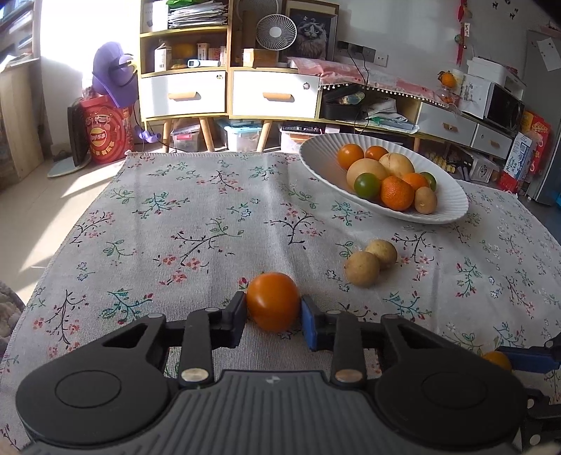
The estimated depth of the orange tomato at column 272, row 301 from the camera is 0.13 metres.
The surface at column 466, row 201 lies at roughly 0.23 metres from the camera.
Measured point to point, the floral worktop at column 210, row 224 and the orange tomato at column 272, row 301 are 0.12 metres apart.
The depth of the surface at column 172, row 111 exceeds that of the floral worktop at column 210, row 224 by 0.72 metres.
